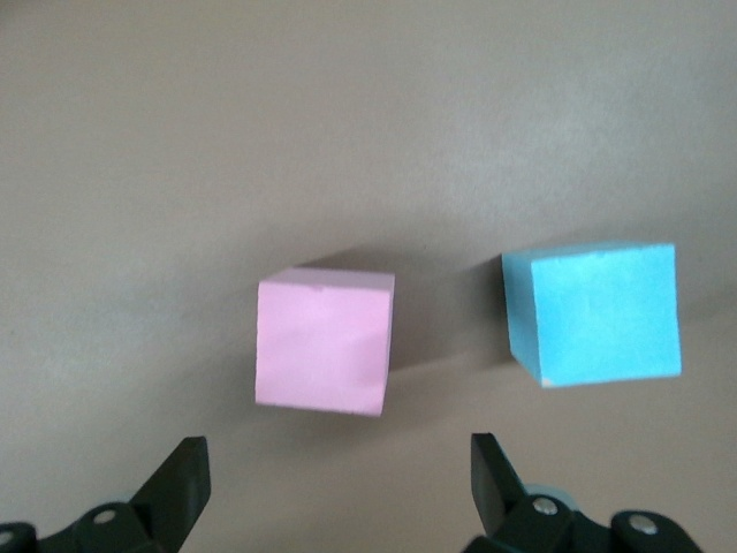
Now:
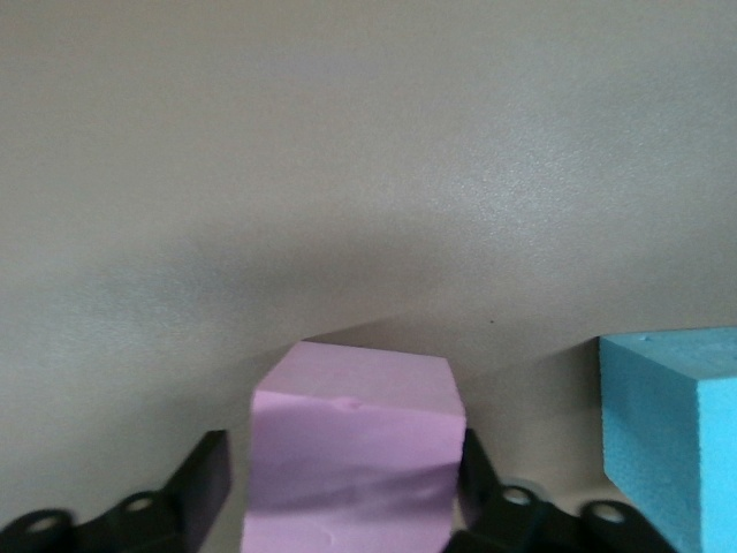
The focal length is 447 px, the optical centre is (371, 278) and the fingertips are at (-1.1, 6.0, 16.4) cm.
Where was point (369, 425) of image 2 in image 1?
[331, 301]
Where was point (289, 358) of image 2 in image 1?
[283, 273]
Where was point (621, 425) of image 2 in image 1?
[513, 312]
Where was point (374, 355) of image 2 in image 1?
[343, 272]
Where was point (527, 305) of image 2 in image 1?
[450, 234]
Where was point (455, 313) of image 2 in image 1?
[399, 242]
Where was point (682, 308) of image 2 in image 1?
[560, 229]
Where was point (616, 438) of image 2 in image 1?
[512, 322]
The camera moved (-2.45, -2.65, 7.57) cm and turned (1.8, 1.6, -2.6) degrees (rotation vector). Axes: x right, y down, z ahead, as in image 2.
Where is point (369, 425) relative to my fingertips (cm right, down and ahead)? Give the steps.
Match in image 1: (331, 301)
Lens distortion: small
Without the rotation = (331, 301) rotated by (-1.8, -1.6, 2.6) degrees = (317, 313)
Shift in y = 313 - 425 = -112 px
Pixels from centre = 313 - 278 = 35 px
Depth = (focal length * move down - pixels from centre * move ahead) / shift = (447 * (-2.65) - 35 * 7.57) / (-112) = (-1184.55 - 264.95) / (-112) = -1449.5 / (-112) = 12.9 cm
Right of the camera = (x - centre x) * depth / focal length = (369 - 371) * 12.9 / 447 = -0.1 cm
Down from the camera = (y - centre y) * depth / focal length = (425 - 278) * 12.9 / 447 = 4.2 cm
Offset = (right, down, depth) - fingertips = (-0.1, 4.2, 12.9) - (-1.1, 6.0, 16.4) = (1.0, -1.8, -3.5) cm
Between the fingers? no
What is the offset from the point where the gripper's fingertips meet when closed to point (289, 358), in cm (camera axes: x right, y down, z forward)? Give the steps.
Match in image 1: (283, 273)
Lens distortion: small
Without the rotation = (283, 273) rotated by (-1.8, -1.6, 2.6) degrees = (270, 283)
Shift in y = 283 - 358 = -75 px
Pixels from centre = 283 - 278 = 5 px
Depth = (focal length * move down - pixels from centre * move ahead) / shift = (447 * (-2.65) - 5 * 7.57) / (-75) = (-1184.55 - 37.85) / (-75) = -1222.4 / (-75) = 16.3 cm
Right of the camera = (x - centre x) * depth / focal length = (289 - 371) * 16.3 / 447 = -3.0 cm
Down from the camera = (y - centre y) * depth / focal length = (358 - 278) * 16.3 / 447 = 2.9 cm
Offset = (right, down, depth) - fingertips = (-3.0, 2.9, 16.3) - (-1.1, 6.0, 16.4) = (-1.9, -3.1, -0.1) cm
Between the fingers? no
